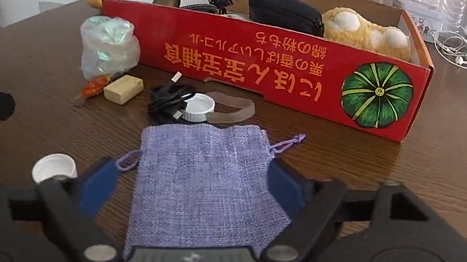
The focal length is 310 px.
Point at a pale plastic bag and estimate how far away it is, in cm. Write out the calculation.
Position in the image: (112, 49)
Endpoints: (82, 50), (136, 38)
Span in the image = sqrt((136 - 82)^2 + (50 - 38)^2) = 55 px
Real span ≈ 5.3 cm
Depth = focal length * real span / span in the image = 310 * 5.3 / 55 = 29.9 cm
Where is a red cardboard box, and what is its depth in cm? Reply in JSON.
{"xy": [301, 72], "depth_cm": 23.9}
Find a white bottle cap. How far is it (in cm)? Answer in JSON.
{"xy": [54, 165], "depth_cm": 19.0}
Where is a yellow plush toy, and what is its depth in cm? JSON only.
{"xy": [345, 27], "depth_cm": 25.3}
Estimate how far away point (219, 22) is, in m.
0.257
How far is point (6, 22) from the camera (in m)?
1.548
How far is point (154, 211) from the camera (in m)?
0.163
